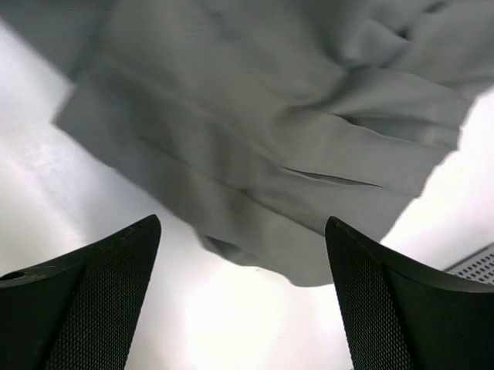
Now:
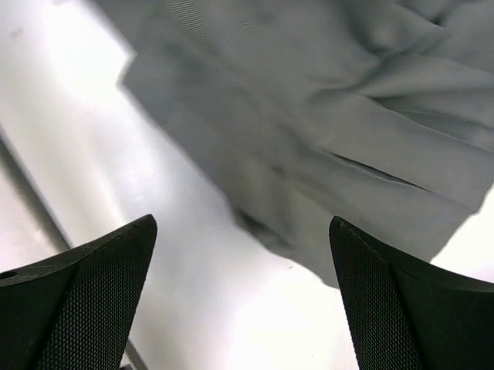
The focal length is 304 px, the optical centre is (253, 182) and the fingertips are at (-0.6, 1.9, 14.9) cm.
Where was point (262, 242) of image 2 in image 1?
[224, 255]
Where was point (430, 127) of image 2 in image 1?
[390, 133]
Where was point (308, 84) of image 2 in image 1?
[274, 102]
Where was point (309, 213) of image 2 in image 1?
[275, 224]
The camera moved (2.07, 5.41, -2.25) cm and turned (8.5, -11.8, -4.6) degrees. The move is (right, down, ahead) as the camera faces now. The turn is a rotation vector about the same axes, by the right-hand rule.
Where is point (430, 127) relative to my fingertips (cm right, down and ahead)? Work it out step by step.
Match in image 1: (390, 133)
Lens distortion: small
Without the rotation = (390, 133) rotated by (-8.5, 11.8, 4.6) degrees = (474, 190)
Parallax in y = 190 - 127 = 63 px
Pixels from centre = 190 - 182 = 8 px
Depth = (focal length * move down - pixels from centre * move ahead) / parallax = (304 * 5.41 - 8 * (-2.25)) / 63 = (1644.64 - (-18)) / 63 = 1662.64 / 63 = 26.4 cm
Right of the camera = (x - centre x) * depth / focal length = (430 - 253) * 26.4 / 304 = 15.4 cm
Down from the camera = (y - centre y) * depth / focal length = (127 - 182) * 26.4 / 304 = -4.8 cm
From the fingertips = (right, down, depth) - fingertips = (15.4, -4.8, 26.4) - (-0.6, 1.9, 14.9) = (16.0, -6.7, 11.5) cm
Between the fingers? no
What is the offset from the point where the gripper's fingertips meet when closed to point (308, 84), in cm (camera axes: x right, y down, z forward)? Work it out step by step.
Match in image 1: (274, 102)
Lens distortion: small
Without the rotation = (274, 102) rotated by (-8.5, 11.8, 4.6) degrees = (342, 151)
Parallax in y = 151 - 84 = 67 px
Pixels from centre = 151 - 182 = -31 px
Depth = (focal length * move down - pixels from centre * move ahead) / parallax = (304 * 5.41 - (-31) * (-2.25)) / 67 = (1644.64 - 69.75) / 67 = 1574.89 / 67 = 23.5 cm
Right of the camera = (x - centre x) * depth / focal length = (308 - 253) * 23.5 / 304 = 4.3 cm
Down from the camera = (y - centre y) * depth / focal length = (84 - 182) * 23.5 / 304 = -7.6 cm
From the fingertips = (right, down, depth) - fingertips = (4.3, -7.6, 23.5) - (-0.6, 1.9, 14.9) = (4.9, -9.5, 8.6) cm
Between the fingers? no
